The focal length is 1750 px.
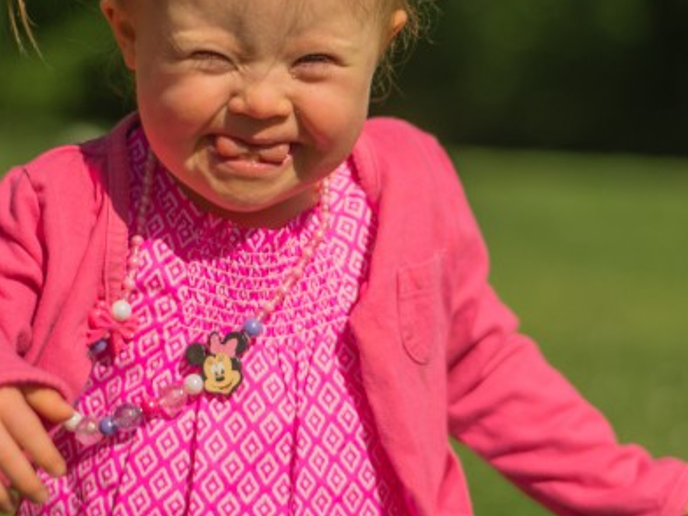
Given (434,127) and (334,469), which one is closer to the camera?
(334,469)

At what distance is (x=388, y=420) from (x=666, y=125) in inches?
1056

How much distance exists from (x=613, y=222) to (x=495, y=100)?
1572 centimetres

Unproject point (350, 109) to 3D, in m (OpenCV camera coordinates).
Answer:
(0.01, -0.20, 2.40)

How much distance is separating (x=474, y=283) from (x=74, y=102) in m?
32.1

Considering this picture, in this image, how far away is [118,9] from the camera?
249 centimetres

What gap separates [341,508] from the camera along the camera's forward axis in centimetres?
247

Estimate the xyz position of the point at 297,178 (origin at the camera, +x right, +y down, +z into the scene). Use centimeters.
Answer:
(-6, -11, 243)

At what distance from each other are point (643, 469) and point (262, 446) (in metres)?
0.65

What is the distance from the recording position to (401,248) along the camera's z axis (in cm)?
256

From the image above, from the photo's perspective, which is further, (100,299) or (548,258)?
(548,258)

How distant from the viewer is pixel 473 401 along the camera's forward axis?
2.71 m

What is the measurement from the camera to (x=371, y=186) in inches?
104

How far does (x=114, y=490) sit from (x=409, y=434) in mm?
412

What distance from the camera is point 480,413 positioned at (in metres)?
2.70

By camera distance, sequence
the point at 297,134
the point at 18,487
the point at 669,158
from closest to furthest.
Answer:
the point at 18,487, the point at 297,134, the point at 669,158

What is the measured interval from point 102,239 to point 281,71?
347 millimetres

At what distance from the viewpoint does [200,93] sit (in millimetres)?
2343

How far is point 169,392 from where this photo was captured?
240 cm

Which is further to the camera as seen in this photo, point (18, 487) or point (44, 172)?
point (44, 172)

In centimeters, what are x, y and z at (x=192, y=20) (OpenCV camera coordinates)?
(-20, -32, 234)

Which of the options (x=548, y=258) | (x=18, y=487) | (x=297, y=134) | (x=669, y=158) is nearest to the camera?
(x=18, y=487)

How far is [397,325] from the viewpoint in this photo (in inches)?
98.4
